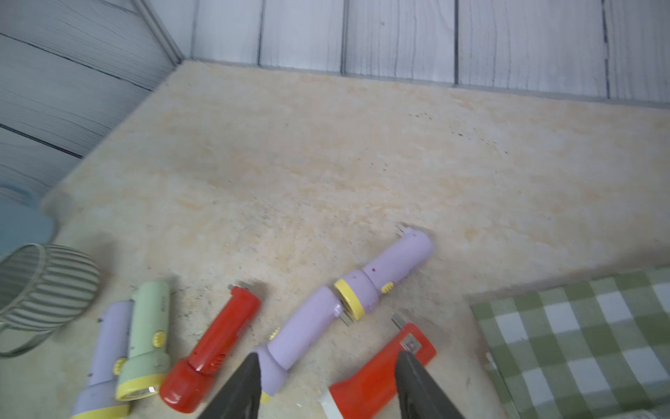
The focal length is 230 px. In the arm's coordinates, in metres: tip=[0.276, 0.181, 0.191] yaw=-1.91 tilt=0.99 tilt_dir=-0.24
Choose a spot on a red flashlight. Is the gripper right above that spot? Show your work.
Red flashlight: at (189, 380)
Spot straight below the gripper: (356, 363)
Error right in the picture ≈ -0.171 m
Error up in the picture ≈ -0.016 m
Picture right, in the arm's axes = (cos(yaw), sin(yaw)) = (cos(-1.91), sin(-1.91)) = (-0.333, -0.943)
Picture up, in the arm's axes = (-sin(yaw), cos(yaw)) = (0.943, -0.333)
Move = error right * picture right + error up * picture up = -0.171 * (-0.333, -0.943) + (-0.016) * (0.943, -0.333) = (0.042, 0.167) m
New position = tip + move = (0.276, 0.181) + (0.042, 0.167) = (0.318, 0.348) m
Distance to move = sqrt(0.042^2 + 0.167^2) = 0.172 m
Lined up (within 0.02 m)? 0.172 >= 0.02, so no
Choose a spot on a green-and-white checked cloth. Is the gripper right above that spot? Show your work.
Green-and-white checked cloth: at (578, 341)
Spot straight below the gripper: (356, 363)
Error right in the picture ≈ 0.205 m
Error up in the picture ≈ 0.018 m
Picture right, in the arm's axes = (cos(yaw), sin(yaw)) = (cos(-1.91), sin(-1.91)) = (-0.333, -0.943)
Picture up, in the arm's axes = (-sin(yaw), cos(yaw)) = (0.943, -0.333)
Move = error right * picture right + error up * picture up = 0.205 * (-0.333, -0.943) + 0.018 * (0.943, -0.333) = (-0.051, -0.199) m
New position = tip + move = (0.276, 0.181) + (-0.051, -0.199) = (0.225, -0.018) m
Distance to move = sqrt((-0.051)^2 + (-0.199)^2) = 0.205 m
Lined up (within 0.02 m)? 0.205 >= 0.02, so no
